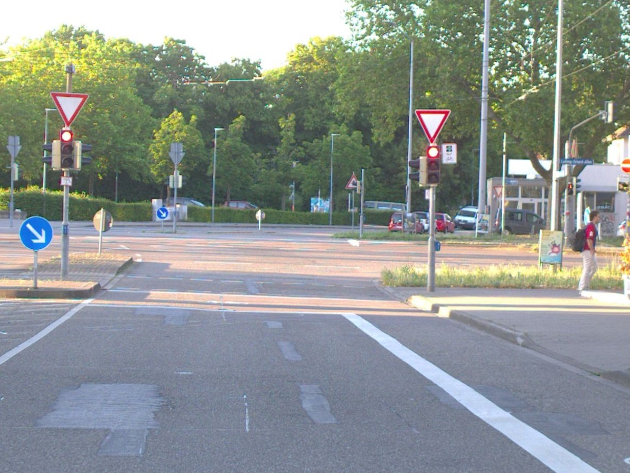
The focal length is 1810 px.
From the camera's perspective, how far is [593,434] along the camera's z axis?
12.7 m

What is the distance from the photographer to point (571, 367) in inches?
740

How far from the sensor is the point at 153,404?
14.6 m

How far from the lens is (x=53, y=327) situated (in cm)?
2355

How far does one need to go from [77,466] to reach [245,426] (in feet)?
8.47

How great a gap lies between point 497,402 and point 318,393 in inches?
63.6

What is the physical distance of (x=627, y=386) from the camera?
1659 centimetres

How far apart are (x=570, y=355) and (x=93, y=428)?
8829 mm

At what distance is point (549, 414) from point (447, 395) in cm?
155

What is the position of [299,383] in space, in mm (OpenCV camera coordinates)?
(-138, 1324, 16386)

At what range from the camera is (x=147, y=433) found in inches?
488

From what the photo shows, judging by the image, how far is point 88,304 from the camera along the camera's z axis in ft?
94.6

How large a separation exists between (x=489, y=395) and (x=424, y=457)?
4.11 m

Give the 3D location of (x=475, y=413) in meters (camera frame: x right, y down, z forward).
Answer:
(1.24, 1.36, 14.03)

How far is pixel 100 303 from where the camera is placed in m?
28.9

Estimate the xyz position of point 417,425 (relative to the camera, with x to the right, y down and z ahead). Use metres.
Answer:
(0.76, 1.38, 13.38)

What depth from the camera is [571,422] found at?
13391 millimetres
